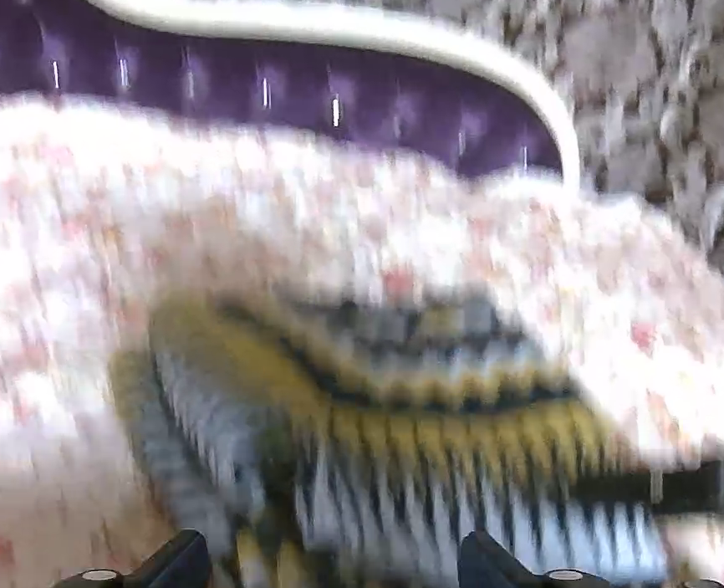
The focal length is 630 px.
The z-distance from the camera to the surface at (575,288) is 611 mm.
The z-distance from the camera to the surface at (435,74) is 826 mm.
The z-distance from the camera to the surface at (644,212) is 982 mm.
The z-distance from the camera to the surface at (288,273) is 446 mm.
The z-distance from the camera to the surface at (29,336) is 296 mm.
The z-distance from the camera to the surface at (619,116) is 905 mm.
